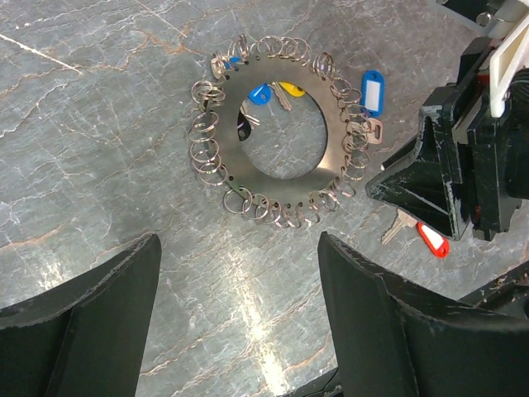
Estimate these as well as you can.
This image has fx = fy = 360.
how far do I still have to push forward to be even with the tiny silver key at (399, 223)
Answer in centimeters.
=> Approximately 11.8 centimeters
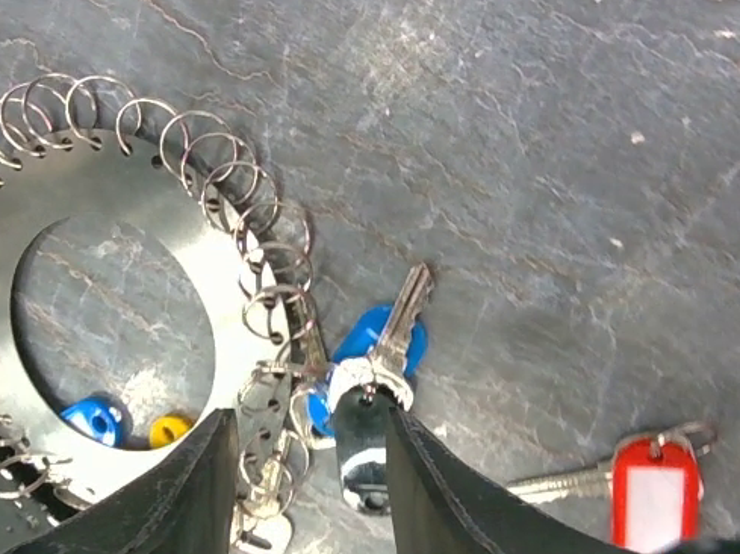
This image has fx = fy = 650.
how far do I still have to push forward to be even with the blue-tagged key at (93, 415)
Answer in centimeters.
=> Approximately 5.4 centimeters
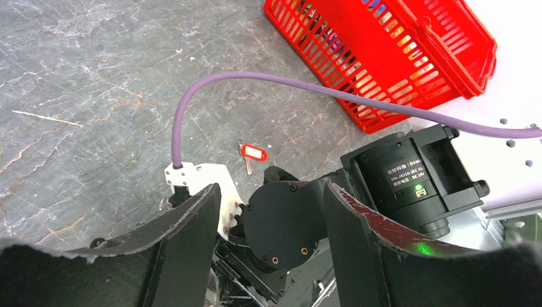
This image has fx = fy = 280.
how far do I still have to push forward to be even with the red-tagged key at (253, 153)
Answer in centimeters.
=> Approximately 21.4 centimeters
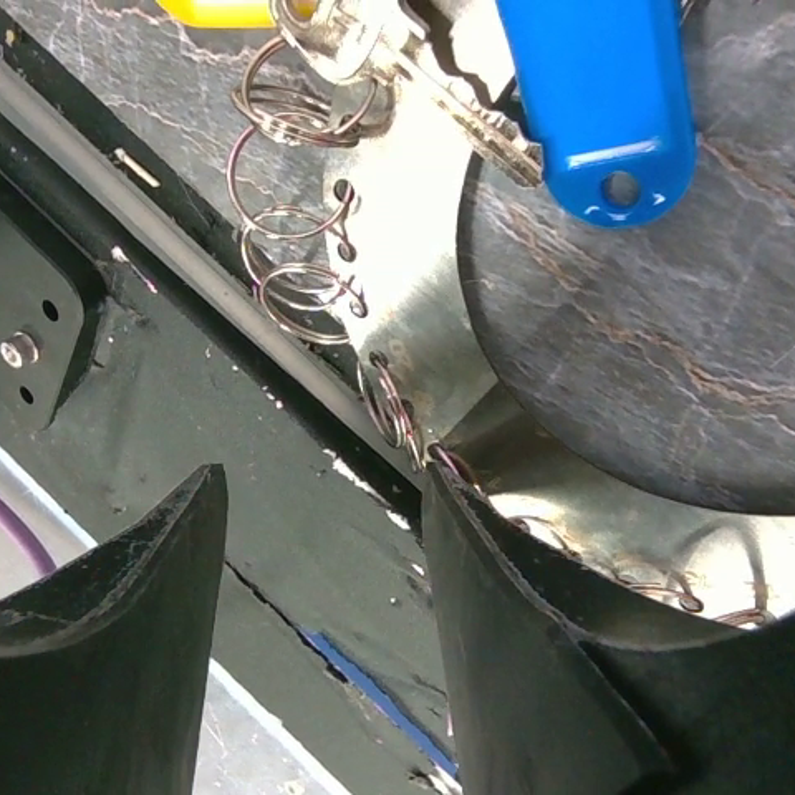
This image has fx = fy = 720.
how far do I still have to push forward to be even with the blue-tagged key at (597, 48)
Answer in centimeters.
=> Approximately 1.5 centimeters
